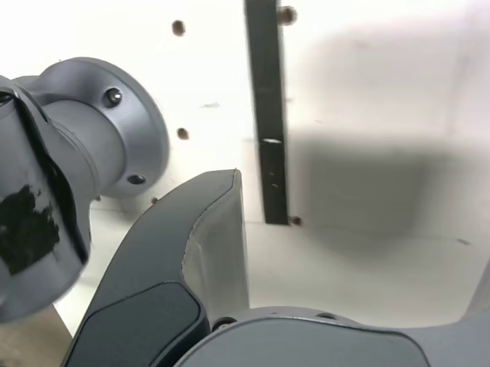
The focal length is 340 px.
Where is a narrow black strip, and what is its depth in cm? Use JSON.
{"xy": [263, 37], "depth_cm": 18.9}
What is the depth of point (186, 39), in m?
0.201
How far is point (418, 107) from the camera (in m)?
0.187
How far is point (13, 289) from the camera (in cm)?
16.3
